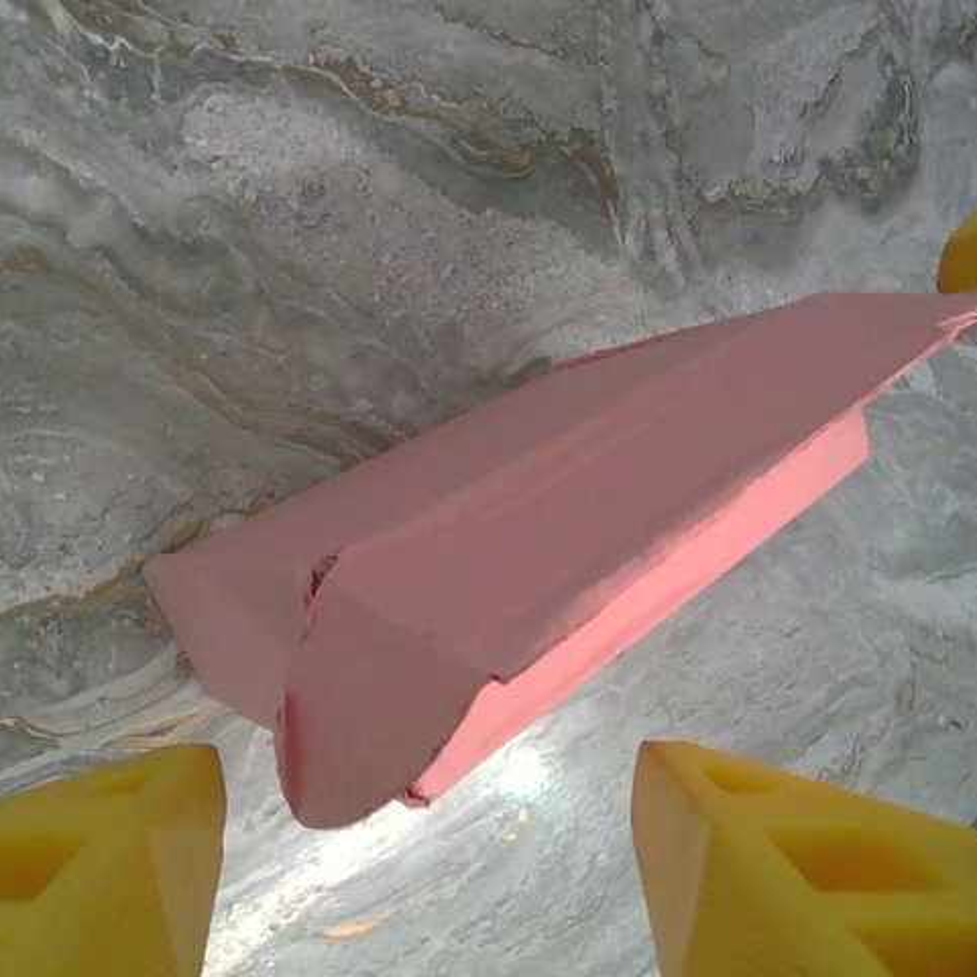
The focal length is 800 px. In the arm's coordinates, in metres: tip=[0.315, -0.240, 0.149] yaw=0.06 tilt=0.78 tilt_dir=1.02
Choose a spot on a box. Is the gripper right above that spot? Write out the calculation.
Box: pixel (570, 550)
Going straight down, the gripper lands at: (381, 774)
Gap right in the picture ≈ 0.029 m
Gap up in the picture ≈ 0.030 m
Picture right, in the arm's axes = (cos(yaw), sin(yaw)) = (cos(0.06), sin(0.06)) = (0.998, 0.060)
Picture up, in the arm's axes = (-sin(yaw), cos(yaw)) = (-0.060, 0.998)
Move = gap right * picture right + gap up * picture up = 0.029 * (0.998, 0.060) + 0.030 * (-0.060, 0.998) = (0.027, 0.032) m
Target = tip + move = (0.315, -0.240) + (0.027, 0.032) = (0.342, -0.208) m
Length of the move = sqrt(0.027^2 + 0.032^2) = 0.042 m
Lined up (within 0.02 m)? 0.042 >= 0.02, so no
